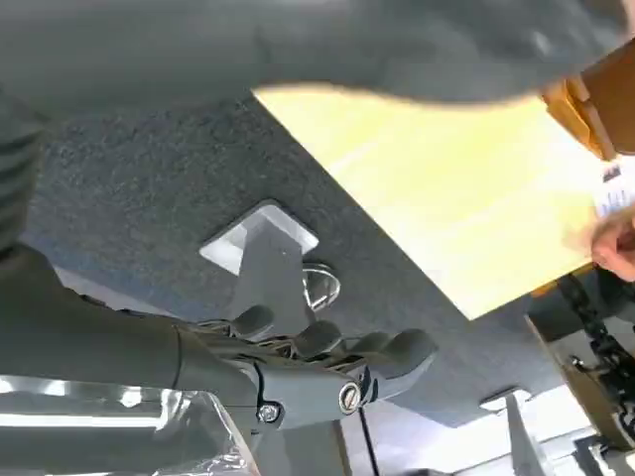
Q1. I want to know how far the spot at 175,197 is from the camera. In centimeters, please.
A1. Depth: 125.9 centimeters.

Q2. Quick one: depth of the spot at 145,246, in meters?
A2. 1.377 meters.

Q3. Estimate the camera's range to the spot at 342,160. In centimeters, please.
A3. It's roughly 34.2 centimeters from the lens.

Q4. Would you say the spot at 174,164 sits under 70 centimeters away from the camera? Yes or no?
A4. No.

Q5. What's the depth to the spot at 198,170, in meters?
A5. Estimated at 1.207 meters.

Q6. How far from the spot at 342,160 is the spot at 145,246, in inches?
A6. Around 46.8 inches, point to point.

